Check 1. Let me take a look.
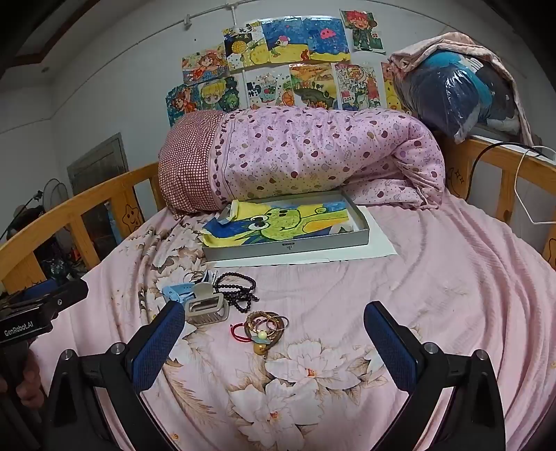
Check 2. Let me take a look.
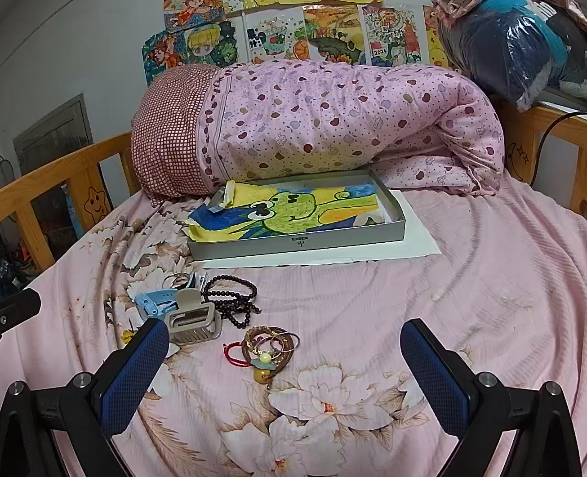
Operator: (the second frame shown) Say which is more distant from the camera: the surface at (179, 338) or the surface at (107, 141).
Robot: The surface at (107, 141)
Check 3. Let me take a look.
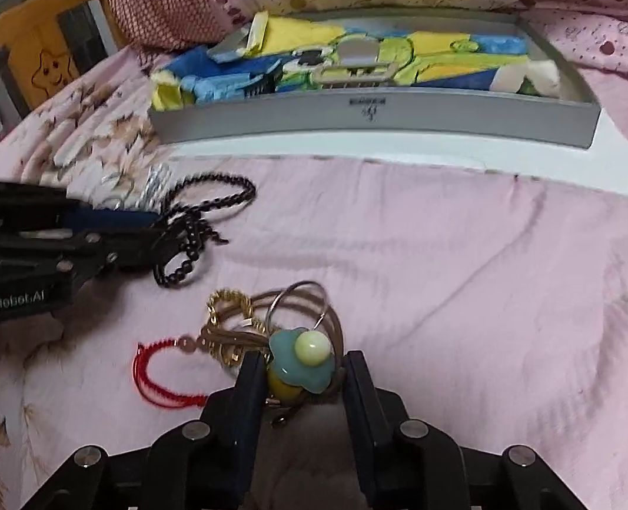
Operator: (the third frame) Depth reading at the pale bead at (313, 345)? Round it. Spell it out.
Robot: Eleven centimetres
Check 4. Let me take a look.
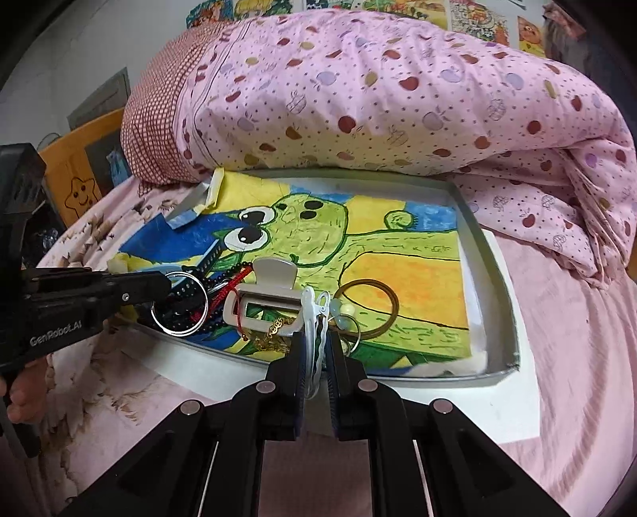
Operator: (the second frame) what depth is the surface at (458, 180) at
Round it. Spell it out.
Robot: Forty-nine centimetres
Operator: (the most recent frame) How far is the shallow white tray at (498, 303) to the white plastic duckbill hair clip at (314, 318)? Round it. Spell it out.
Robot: Fifteen centimetres
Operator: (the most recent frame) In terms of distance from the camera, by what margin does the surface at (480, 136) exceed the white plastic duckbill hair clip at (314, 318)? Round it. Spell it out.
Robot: Three centimetres
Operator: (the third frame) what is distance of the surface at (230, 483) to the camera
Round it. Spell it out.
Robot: Six centimetres
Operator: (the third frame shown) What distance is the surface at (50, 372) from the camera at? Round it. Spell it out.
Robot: Fourteen centimetres
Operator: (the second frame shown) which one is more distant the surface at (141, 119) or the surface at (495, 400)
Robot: The surface at (141, 119)
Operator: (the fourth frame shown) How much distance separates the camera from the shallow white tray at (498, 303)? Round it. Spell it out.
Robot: Fifteen centimetres
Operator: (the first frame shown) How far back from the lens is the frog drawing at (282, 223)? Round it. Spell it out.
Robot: Fifty-four centimetres
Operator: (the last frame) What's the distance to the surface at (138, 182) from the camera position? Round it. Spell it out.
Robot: Forty-one centimetres
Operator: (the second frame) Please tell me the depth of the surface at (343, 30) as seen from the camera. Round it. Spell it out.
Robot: Ninety-eight centimetres
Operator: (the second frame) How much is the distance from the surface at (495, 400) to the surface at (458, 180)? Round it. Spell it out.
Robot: Fifty-five centimetres
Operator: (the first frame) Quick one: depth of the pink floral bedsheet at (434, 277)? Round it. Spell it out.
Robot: Twenty-seven centimetres
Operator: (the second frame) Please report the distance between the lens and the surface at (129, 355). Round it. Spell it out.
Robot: Seven centimetres
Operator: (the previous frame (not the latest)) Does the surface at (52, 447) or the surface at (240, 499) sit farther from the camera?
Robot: The surface at (52, 447)
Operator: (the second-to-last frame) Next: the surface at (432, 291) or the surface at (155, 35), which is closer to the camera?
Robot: The surface at (432, 291)
